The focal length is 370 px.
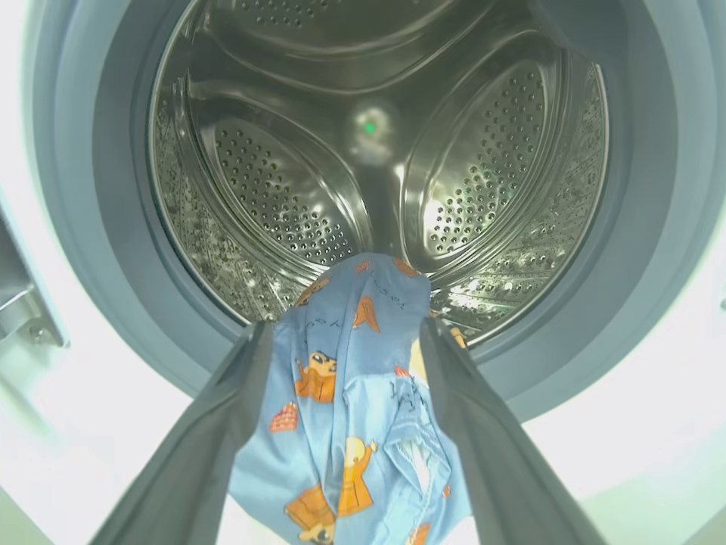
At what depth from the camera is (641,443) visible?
24.6cm

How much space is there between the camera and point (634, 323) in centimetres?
20.6

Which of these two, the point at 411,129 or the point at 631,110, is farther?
the point at 411,129

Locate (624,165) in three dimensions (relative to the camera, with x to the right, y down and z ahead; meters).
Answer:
(0.142, -0.058, 0.199)

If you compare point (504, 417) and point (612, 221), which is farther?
point (612, 221)

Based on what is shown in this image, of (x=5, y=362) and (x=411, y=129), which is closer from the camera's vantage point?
(x=5, y=362)

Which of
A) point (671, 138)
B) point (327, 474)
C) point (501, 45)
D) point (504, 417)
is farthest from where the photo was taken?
point (501, 45)

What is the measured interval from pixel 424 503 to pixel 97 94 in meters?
0.275

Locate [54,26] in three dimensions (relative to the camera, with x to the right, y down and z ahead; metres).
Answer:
(-0.118, -0.094, 0.131)

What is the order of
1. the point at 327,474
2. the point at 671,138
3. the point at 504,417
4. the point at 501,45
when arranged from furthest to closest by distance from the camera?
the point at 501,45, the point at 327,474, the point at 671,138, the point at 504,417

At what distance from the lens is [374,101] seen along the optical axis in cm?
44.9

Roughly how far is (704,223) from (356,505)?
0.232 metres

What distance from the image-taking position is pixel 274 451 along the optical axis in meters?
0.221

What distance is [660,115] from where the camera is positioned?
158mm

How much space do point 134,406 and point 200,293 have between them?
0.087 meters

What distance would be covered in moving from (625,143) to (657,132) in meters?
0.028

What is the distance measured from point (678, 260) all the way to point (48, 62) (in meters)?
0.299

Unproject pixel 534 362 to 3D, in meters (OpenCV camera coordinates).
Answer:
(0.113, 0.060, 0.247)

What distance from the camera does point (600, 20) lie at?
154 mm

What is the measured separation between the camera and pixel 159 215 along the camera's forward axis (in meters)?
0.251

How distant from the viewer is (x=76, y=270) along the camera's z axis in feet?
0.605

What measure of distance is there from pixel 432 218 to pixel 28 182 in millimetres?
470

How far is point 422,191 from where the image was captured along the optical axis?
1.721ft
